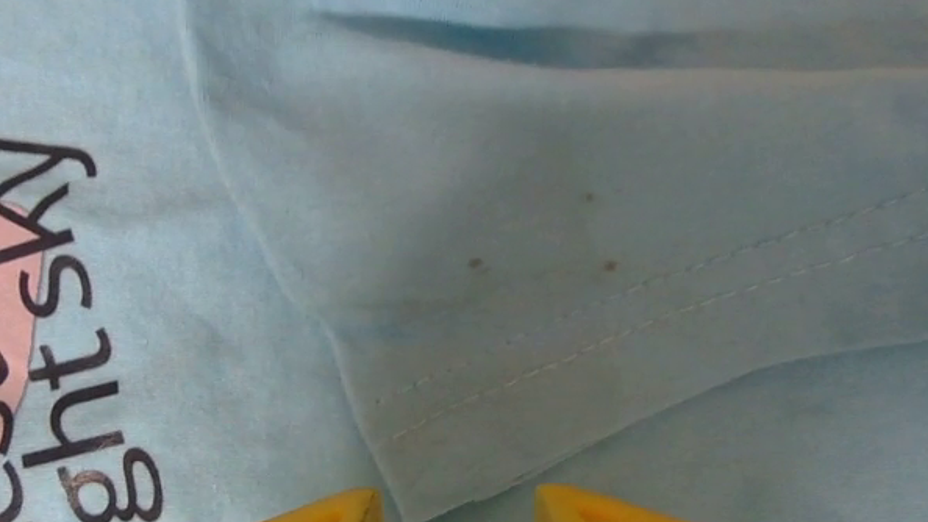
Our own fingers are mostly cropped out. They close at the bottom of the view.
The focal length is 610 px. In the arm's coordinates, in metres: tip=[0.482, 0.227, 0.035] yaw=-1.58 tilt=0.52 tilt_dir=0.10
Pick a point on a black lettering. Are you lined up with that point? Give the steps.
Black lettering: at (50, 371)
Spot straight below the gripper: (461, 499)
Offset right in the image ≈ -0.074 m
Offset up in the image ≈ 0.022 m
Image right, in the arm's axes = (cos(yaw), sin(yaw)) = (cos(-1.58), sin(-1.58)) = (-0.009, -1.000)
Image up, in the arm's axes = (-sin(yaw), cos(yaw)) = (1.000, -0.009)
Move = offset right × image right + offset up × image up = -0.074 × (-0.009, -1.000) + 0.022 × (1.000, -0.009) = (0.023, 0.074) m
Target = tip + move = (0.482, 0.227) + (0.023, 0.074) = (0.505, 0.301) m
Distance to move = √(0.023² + 0.074²) = 0.077 m
Lined up (within 0.02 m)? 0.077 ≥ 0.02, so no
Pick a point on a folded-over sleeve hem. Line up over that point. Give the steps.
Folded-over sleeve hem: at (463, 447)
Spot straight below the gripper: (461, 499)
Offset right in the image ≈ 0.001 m
Offset up in the image ≈ 0.009 m
Image right, in the arm's axes = (cos(yaw), sin(yaw)) = (cos(-1.58), sin(-1.58)) = (-0.009, -1.000)
Image up, in the arm's axes = (-sin(yaw), cos(yaw)) = (1.000, -0.009)
Move = offset right × image right + offset up × image up = 0.001 × (-0.009, -1.000) + 0.009 × (1.000, -0.009) = (0.009, -0.001) m
Target = tip + move = (0.482, 0.227) + (0.009, -0.001) = (0.491, 0.226) m
Distance to move = √(0.009² + (-0.001)²) = 0.009 m
Already lined up (within 0.02 m)? 0.009 < 0.02, so yes
